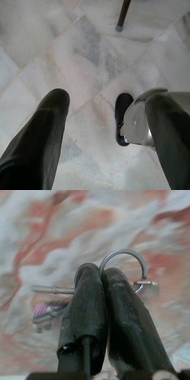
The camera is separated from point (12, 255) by sixteen centimetres.
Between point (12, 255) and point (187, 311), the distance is twenty-seven centimetres.
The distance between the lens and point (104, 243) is sixteen centimetres.
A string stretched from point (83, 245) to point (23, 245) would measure six centimetres.
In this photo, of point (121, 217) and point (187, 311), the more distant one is point (187, 311).
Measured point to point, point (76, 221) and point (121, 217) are four centimetres apart.
